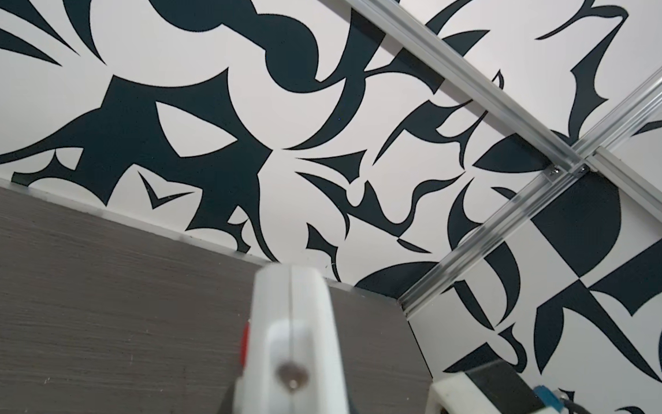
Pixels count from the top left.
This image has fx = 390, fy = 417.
Operator: I need to know if the point at (104,151) is closer than 20 cm to the camera. Write 1 for yes and 0 for no.
Robot: 0
Operator: Who's closer to the camera, the point at (260,344) or the point at (124,30)?
Robot: point at (260,344)
Operator: If you measured from the camera, how much farther would the point at (136,204) be than the point at (72,102)? Measure in cm. No need to be exact. Just the number.
Robot: 12
Operator: Does the point at (413,226) sit beyond the 140 cm mark from the camera? Write 1 for yes and 0 for no.
Robot: 0
